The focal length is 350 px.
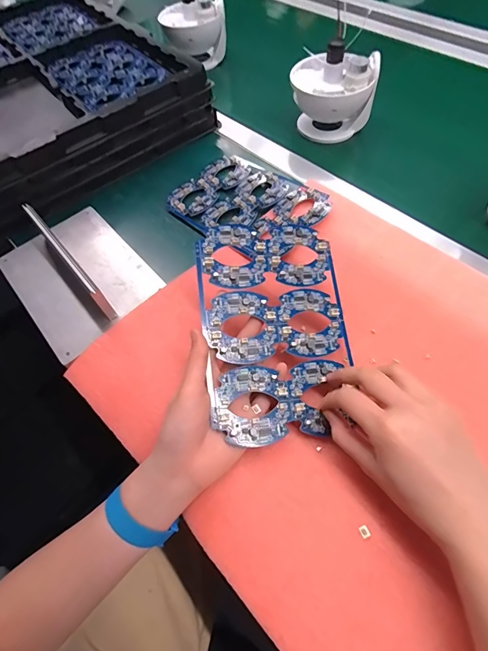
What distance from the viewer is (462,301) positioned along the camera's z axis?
14.72 inches

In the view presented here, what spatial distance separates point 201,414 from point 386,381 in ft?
0.469

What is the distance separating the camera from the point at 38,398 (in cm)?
80.4

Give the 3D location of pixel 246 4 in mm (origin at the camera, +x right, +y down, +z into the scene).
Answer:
(6, -658, 727)

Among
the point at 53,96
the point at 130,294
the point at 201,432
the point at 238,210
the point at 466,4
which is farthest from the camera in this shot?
the point at 466,4

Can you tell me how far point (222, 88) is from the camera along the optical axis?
0.742 metres

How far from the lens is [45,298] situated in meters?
0.424

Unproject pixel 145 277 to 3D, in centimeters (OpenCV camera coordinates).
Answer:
(-11.7, -5.7, 42.3)

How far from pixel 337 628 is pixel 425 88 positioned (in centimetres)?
75.6

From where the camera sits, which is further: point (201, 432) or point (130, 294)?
point (130, 294)

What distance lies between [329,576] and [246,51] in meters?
0.904

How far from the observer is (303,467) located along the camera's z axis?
30.2 centimetres

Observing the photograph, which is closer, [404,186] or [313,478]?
[313,478]

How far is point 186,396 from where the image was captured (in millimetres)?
278

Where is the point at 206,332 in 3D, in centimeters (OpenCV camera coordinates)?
(-3.3, 0.6, 31.2)

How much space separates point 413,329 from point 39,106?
621 millimetres

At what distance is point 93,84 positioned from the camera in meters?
0.540

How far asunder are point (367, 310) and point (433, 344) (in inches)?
2.81

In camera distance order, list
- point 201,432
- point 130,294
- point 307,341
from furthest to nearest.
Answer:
point 130,294 > point 307,341 > point 201,432

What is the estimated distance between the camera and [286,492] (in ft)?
0.968

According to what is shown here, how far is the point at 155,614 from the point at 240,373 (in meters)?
0.341

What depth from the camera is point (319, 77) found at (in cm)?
51.6

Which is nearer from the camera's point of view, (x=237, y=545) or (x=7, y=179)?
(x=237, y=545)
